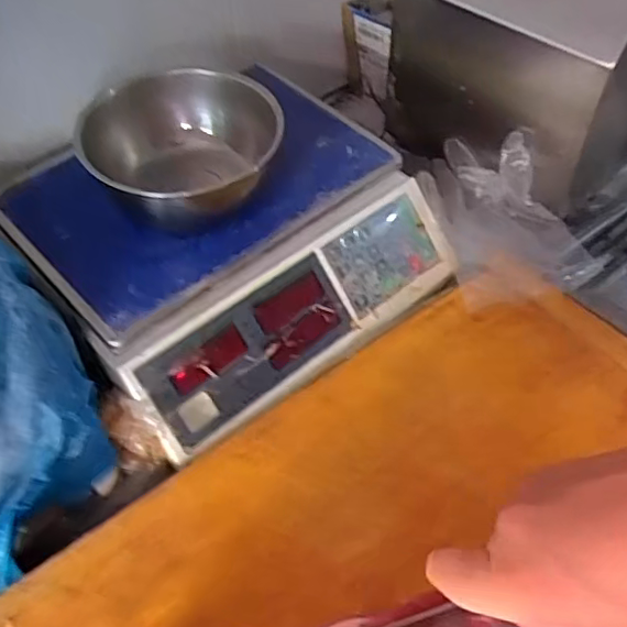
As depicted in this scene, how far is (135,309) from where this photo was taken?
0.506m

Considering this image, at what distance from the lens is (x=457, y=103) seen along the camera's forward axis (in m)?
0.749

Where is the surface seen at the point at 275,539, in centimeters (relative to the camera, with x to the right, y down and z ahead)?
(-2.7, 16.1, 46.7)

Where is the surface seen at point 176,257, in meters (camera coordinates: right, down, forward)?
(-0.113, -0.046, 0.541)

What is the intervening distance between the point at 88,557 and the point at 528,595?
301 mm

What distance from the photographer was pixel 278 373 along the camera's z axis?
0.557 m

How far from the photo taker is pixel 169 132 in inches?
23.13

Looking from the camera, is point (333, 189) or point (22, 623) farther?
point (333, 189)

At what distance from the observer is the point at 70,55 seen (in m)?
0.985

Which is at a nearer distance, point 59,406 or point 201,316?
point 59,406

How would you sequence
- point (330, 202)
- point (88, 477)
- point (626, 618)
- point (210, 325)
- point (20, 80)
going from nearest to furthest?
point (626, 618) → point (88, 477) → point (210, 325) → point (330, 202) → point (20, 80)

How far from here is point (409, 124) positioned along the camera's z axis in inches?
30.86

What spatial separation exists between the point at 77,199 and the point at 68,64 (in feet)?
1.749

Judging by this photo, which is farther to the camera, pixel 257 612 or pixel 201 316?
pixel 201 316

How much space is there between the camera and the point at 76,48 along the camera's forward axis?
3.197 feet

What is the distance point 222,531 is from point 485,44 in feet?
1.854

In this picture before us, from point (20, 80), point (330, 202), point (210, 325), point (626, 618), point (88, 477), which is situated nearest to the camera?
point (626, 618)

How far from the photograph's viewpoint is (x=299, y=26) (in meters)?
0.803

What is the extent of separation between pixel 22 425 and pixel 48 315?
3.46 inches

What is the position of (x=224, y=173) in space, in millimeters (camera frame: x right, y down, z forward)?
(-81, -129, 603)

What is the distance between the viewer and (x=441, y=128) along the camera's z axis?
778mm

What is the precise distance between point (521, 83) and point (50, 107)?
29.62 inches

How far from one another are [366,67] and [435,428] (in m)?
0.516
